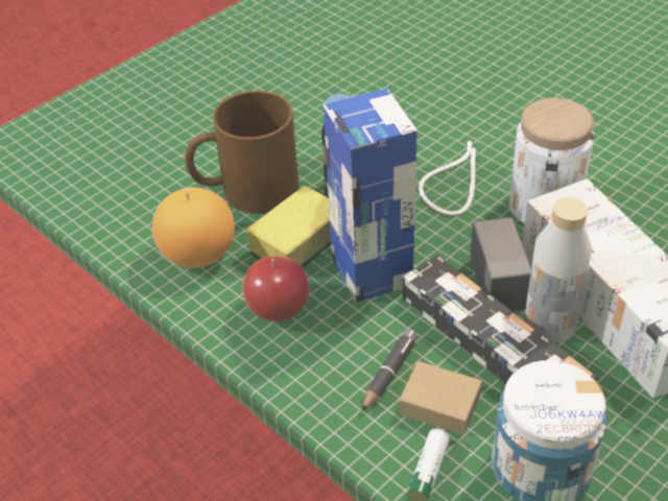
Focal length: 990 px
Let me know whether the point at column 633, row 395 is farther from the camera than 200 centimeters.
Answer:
No.
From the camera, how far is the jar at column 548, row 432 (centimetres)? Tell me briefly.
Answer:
Approximately 76.2 centimeters.
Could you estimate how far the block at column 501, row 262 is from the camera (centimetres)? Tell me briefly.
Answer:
95.9 centimeters.
